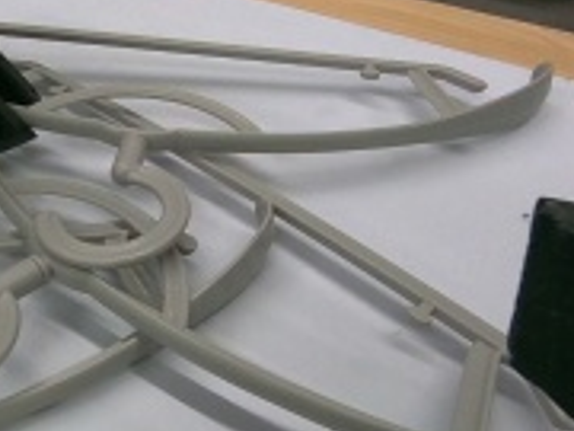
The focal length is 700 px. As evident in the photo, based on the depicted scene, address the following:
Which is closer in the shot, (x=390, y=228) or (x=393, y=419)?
(x=393, y=419)

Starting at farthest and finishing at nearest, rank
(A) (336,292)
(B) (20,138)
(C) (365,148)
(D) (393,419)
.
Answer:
(C) (365,148) > (B) (20,138) > (A) (336,292) > (D) (393,419)

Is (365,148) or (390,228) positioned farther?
(365,148)

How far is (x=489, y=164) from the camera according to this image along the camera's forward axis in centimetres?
37.0

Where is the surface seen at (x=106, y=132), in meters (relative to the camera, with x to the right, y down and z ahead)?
(-0.090, -0.042, 0.339)

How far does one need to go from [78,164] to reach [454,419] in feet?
0.686

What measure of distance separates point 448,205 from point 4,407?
217 millimetres

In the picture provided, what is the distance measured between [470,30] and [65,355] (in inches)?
14.49

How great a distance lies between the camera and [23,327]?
0.888ft

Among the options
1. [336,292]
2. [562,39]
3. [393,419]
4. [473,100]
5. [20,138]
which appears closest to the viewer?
[393,419]

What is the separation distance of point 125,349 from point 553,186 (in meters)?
0.219

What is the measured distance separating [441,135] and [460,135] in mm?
12

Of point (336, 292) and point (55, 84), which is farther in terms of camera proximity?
point (55, 84)

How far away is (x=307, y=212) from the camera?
318 mm

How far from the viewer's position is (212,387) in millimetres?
261

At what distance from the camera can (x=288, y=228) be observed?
12.85 inches

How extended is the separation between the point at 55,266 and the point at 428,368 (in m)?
0.146

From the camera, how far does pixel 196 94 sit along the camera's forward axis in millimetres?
386

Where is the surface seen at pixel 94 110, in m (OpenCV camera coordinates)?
(-0.107, -0.059, 0.374)

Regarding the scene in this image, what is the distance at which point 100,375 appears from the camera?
254 millimetres

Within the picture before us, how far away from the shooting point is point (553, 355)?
98 millimetres

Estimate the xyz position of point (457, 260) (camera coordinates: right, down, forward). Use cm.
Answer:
(7.0, 1.9, 32.1)

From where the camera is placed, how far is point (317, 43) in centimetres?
44.8
